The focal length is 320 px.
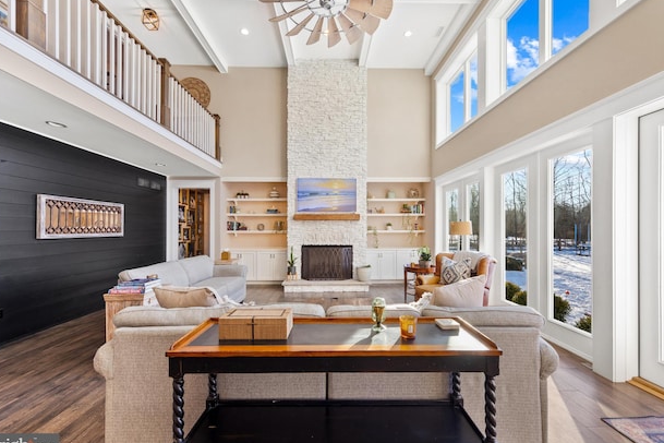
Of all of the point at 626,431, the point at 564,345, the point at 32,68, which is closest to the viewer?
the point at 626,431

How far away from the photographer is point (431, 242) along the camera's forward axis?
282 inches

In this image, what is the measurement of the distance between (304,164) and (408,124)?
257cm

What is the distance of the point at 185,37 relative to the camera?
20.5 feet

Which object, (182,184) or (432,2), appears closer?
(432,2)

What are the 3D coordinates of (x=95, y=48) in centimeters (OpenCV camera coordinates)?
(-239, -174, 329)

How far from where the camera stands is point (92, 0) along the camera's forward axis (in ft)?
10.6

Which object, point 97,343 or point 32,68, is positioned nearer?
point 32,68

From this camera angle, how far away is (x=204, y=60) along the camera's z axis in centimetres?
712

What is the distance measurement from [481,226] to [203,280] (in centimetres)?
438

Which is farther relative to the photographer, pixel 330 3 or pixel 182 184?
pixel 182 184

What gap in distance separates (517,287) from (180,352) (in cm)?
443

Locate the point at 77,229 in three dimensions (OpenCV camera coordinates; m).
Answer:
(-3.52, 0.12, 4.50)

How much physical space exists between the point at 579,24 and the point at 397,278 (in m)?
5.35

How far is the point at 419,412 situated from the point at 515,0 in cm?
516

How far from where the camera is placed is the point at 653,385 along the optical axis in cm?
250

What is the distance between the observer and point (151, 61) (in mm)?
4350

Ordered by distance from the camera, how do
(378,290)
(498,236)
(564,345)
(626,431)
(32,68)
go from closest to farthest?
(626,431) → (32,68) → (564,345) → (498,236) → (378,290)

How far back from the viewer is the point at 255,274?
23.9 ft

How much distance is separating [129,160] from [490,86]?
228 inches

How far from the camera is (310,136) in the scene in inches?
278

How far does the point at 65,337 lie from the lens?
3.75m

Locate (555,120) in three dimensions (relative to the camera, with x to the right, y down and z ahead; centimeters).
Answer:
(229, -103, 334)
